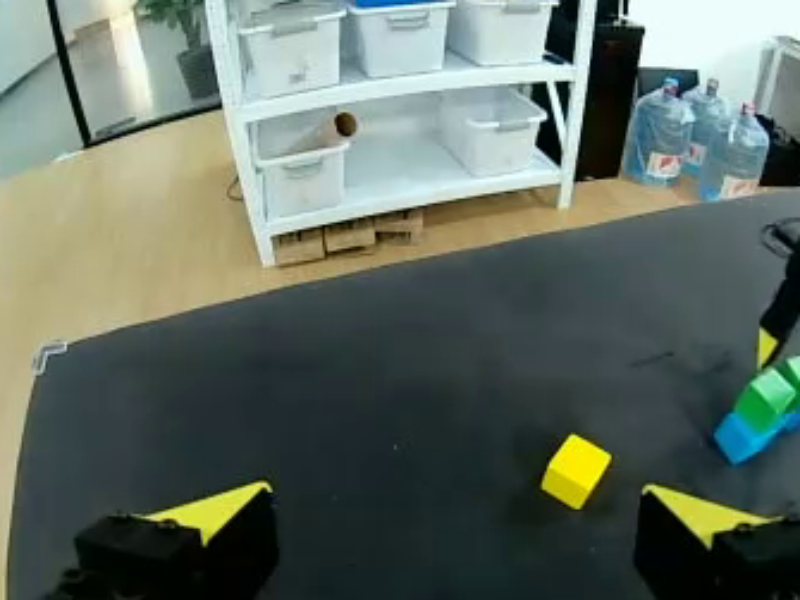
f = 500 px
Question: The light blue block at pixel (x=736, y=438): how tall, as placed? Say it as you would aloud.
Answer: three centimetres

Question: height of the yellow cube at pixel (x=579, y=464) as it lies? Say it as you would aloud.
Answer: three centimetres

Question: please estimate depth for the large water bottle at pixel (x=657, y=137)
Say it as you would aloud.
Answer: one hundred eighty-six centimetres

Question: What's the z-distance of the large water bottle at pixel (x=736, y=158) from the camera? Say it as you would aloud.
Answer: one hundred seventy-four centimetres

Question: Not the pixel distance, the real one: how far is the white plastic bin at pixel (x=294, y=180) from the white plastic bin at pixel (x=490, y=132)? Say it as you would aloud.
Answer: sixty-five centimetres

